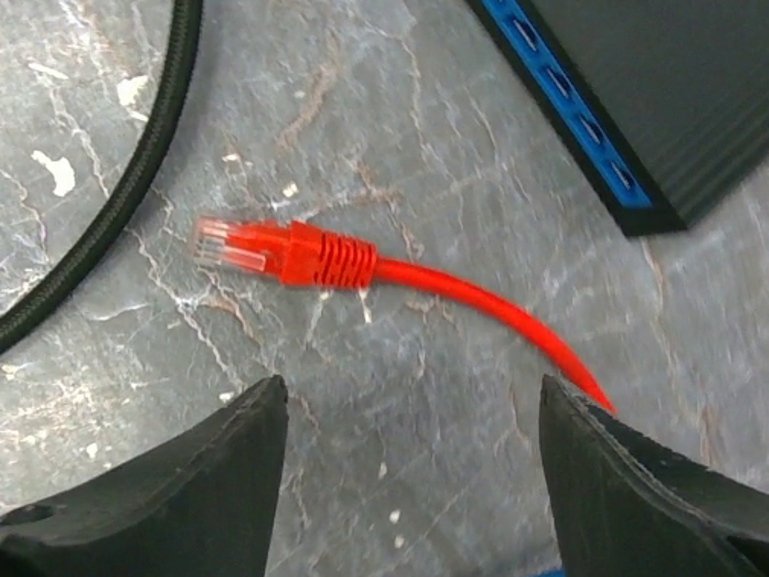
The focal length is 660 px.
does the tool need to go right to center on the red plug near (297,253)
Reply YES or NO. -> NO
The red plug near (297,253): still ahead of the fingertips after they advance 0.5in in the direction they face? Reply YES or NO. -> YES
